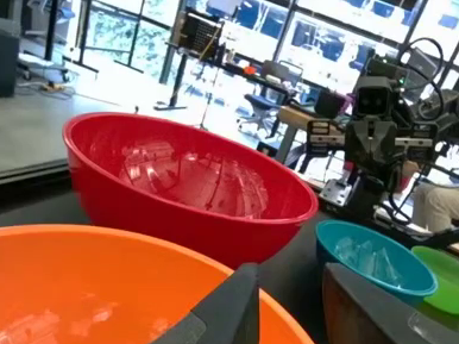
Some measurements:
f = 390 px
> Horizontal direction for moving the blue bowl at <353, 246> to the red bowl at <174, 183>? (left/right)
Left
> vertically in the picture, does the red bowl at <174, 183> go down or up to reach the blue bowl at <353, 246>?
Down
